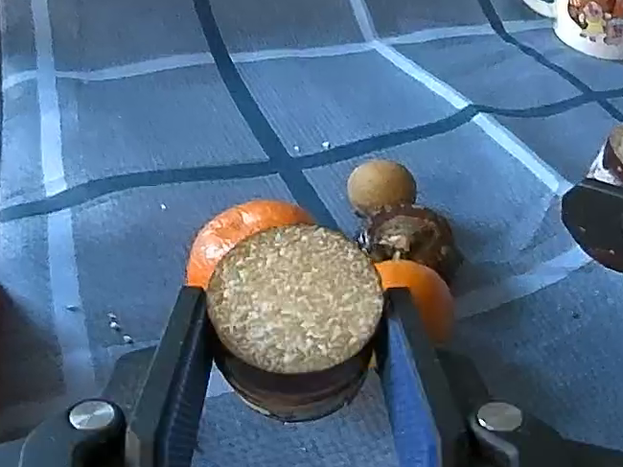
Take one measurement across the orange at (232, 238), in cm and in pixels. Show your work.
Real size ≈ 3.9 cm
Edges: (187, 266), (291, 203)
Apparent size = √((291 - 187)² + (266 - 203)²) = 122 px
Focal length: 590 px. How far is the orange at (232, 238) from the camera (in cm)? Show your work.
Depth = focal length × real size / apparent size = 590 × 3.9 / 122 = 18.9 cm
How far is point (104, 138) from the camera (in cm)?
27.2
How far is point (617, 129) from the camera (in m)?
0.144
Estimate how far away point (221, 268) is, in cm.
11.4
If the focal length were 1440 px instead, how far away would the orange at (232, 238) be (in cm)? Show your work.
Depth = focal length × real size / apparent size = 1440 × 3.9 / 122 = 46.0 cm
